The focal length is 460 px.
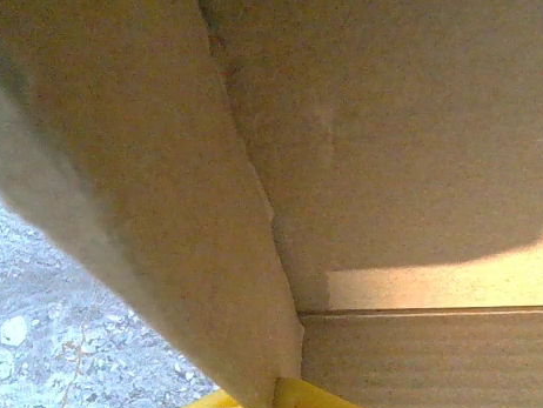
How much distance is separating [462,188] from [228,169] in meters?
0.045

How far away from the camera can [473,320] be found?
0.121 metres

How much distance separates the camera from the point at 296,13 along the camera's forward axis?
6.5 cm

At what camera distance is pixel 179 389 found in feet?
0.438

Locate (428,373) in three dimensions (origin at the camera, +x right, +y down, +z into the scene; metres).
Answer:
(0.041, 0.044, 0.118)

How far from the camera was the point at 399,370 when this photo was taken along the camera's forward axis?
120 millimetres

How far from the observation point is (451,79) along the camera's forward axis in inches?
2.77

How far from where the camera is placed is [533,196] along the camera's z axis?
0.290 ft

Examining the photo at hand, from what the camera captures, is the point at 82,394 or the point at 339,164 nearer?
the point at 339,164

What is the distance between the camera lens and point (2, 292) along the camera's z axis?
0.526 feet

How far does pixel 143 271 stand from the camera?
0.045m

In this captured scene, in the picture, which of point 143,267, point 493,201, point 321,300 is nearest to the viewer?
point 143,267

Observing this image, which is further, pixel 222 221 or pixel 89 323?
pixel 89 323

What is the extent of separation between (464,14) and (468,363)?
0.089m

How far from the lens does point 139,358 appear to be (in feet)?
0.459

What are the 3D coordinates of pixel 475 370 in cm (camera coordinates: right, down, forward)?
(5.2, 4.3, 11.6)

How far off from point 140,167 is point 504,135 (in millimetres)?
61

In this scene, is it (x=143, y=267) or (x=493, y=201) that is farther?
(x=493, y=201)

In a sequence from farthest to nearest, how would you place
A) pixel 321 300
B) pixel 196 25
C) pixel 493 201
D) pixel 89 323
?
1. pixel 89 323
2. pixel 321 300
3. pixel 493 201
4. pixel 196 25

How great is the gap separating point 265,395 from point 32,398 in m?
0.102

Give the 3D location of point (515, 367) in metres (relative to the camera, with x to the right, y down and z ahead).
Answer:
(0.062, 0.041, 0.115)
